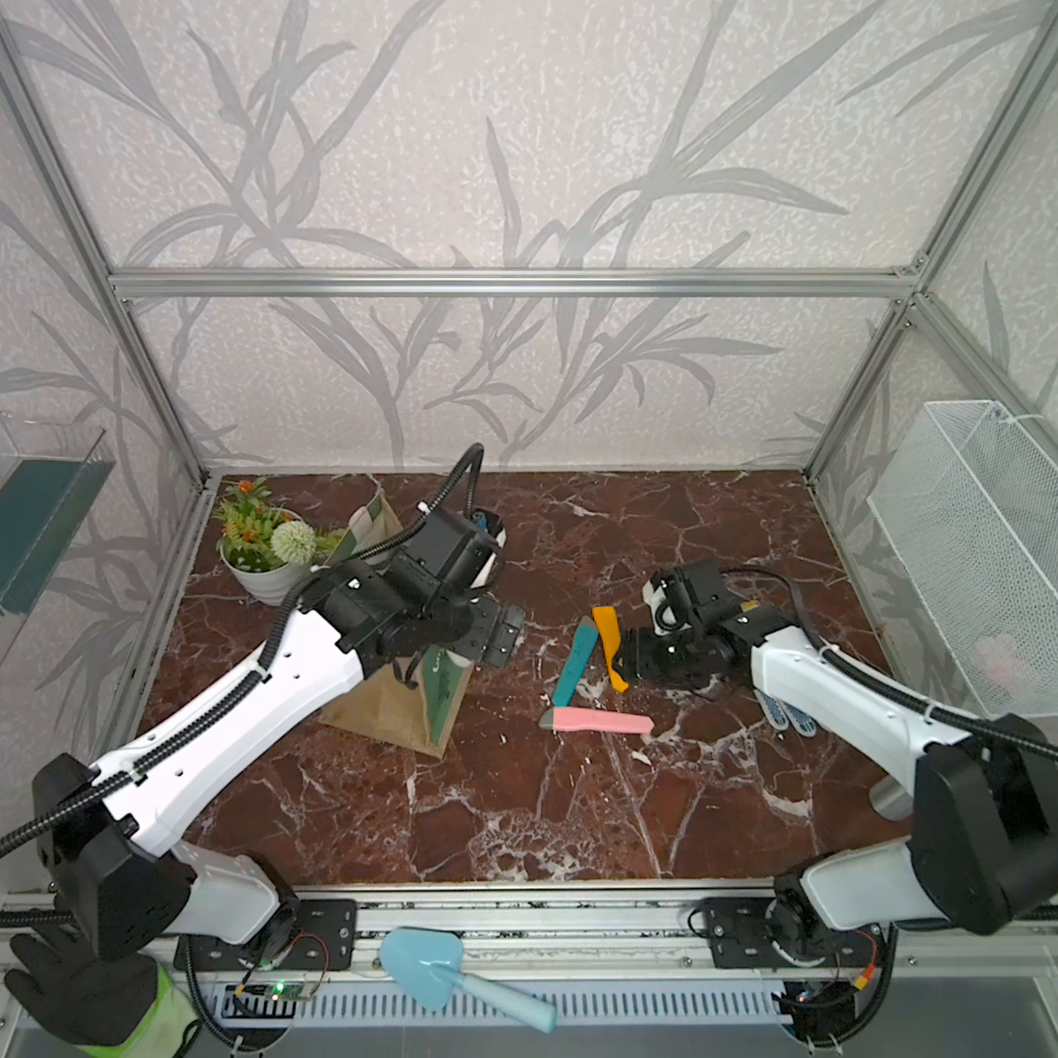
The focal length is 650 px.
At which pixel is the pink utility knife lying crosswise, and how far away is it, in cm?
(555, 717), 91.2 cm
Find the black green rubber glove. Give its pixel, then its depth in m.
(168, 1023), 0.696 m
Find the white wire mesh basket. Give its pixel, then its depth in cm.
(1035, 594), 64.4 cm
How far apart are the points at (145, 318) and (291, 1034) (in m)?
0.98
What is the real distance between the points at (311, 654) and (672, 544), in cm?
80.9
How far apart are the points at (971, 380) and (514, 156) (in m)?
0.67
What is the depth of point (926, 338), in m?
0.94
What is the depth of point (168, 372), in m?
1.09
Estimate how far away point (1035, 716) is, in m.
0.72
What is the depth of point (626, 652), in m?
0.81
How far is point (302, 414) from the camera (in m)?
1.17
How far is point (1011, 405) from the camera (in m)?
0.80
